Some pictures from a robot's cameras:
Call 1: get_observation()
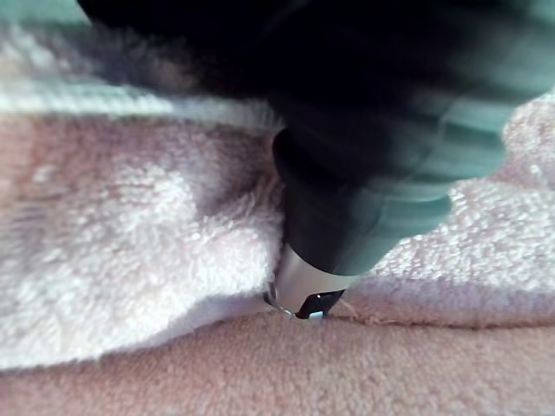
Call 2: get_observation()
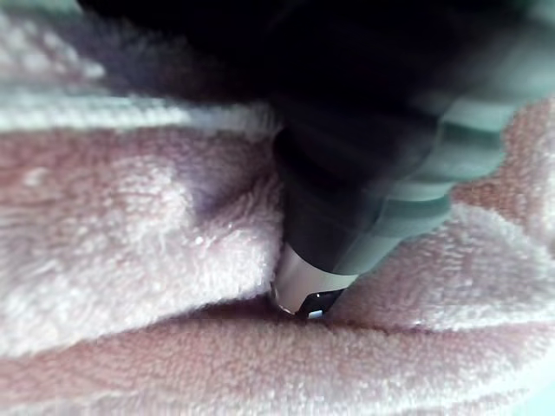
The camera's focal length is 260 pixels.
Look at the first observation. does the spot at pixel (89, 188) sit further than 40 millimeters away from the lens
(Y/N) Y
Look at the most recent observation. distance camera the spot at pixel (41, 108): 69 millimeters
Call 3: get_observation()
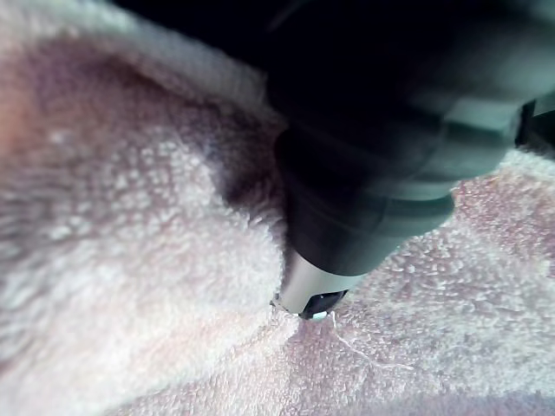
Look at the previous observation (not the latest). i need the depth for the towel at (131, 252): 76 millimeters
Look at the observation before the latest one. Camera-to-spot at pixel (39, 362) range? 74 millimeters
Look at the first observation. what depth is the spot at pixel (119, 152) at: 81 millimeters
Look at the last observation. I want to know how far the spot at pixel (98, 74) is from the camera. 72 millimeters
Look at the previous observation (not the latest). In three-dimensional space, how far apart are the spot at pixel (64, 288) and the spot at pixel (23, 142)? 41 millimeters
